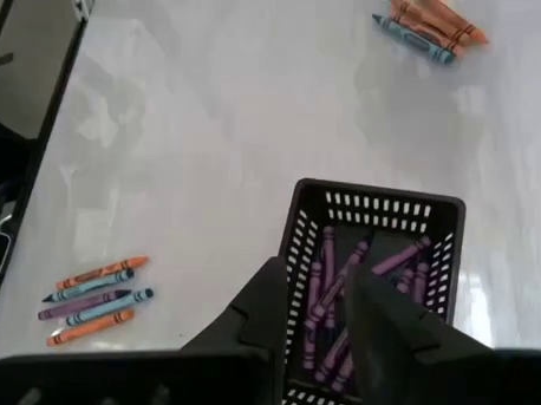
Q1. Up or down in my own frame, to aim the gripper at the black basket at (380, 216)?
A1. Go down.

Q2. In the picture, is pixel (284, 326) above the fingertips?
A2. No.

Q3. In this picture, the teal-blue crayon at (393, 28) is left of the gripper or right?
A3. From what I can see, right.

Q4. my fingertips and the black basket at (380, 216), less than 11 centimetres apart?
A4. no

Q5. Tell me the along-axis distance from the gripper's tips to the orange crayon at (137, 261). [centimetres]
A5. About 20.9 centimetres, forward only.

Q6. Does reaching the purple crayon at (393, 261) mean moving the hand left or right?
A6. It's right for the purple crayon at (393, 261).

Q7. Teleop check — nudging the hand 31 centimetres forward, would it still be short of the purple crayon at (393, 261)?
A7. no

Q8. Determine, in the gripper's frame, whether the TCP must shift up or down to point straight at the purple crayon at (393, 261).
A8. You'd move down.

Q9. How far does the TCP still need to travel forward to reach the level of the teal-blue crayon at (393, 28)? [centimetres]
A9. Around 30.0 centimetres to go.

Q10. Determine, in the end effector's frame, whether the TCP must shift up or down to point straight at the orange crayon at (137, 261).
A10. Go down.

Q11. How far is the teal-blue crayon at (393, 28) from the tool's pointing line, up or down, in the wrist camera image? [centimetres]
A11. It's 9.2 centimetres up.

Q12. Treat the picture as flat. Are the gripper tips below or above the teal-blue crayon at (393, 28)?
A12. In the picture, the gripper tips are below the teal-blue crayon at (393, 28).

